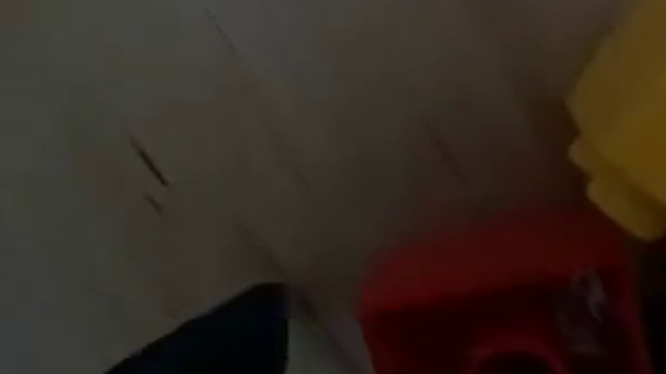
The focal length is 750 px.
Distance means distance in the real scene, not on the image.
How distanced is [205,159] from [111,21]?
2.2cm

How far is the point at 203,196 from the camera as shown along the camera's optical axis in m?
0.108

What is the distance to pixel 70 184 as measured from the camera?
0.112m

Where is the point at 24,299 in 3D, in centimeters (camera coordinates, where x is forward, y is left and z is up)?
(11.8, 4.7, -1.7)

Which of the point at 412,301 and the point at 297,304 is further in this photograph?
the point at 297,304

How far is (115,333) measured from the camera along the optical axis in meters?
0.117

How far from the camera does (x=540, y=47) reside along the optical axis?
0.094 meters

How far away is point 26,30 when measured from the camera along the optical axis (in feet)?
0.350

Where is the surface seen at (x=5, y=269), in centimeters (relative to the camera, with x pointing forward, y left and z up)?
(11.7, 4.9, -1.3)

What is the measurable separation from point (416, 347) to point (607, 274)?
25mm

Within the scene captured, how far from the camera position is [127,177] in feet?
0.360

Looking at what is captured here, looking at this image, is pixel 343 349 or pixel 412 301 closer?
pixel 412 301

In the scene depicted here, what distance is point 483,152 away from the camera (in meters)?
0.099

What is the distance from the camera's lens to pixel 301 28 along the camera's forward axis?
0.099m

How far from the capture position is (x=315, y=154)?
10.3 centimetres

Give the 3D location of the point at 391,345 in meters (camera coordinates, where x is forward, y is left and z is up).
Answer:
(0.089, -0.007, -0.019)

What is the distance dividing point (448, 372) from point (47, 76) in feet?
0.224

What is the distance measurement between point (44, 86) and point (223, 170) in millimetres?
28
